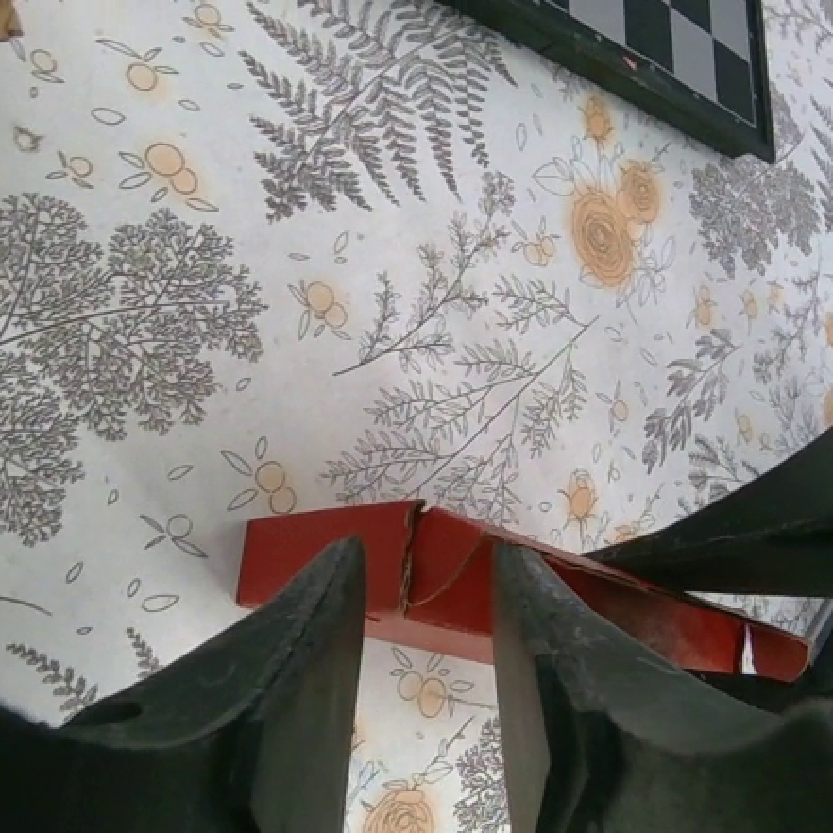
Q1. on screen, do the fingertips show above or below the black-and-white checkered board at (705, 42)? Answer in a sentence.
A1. In the photo, the fingertips are below the black-and-white checkered board at (705, 42).

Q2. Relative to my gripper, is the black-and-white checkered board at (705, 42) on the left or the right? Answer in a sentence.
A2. For the black-and-white checkered board at (705, 42), it's right.

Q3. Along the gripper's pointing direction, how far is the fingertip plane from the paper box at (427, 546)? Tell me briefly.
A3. Still 1.5 cm.

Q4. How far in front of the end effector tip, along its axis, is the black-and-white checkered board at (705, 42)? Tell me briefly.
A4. Approximately 32.9 cm.

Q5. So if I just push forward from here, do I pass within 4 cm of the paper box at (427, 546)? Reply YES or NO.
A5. YES

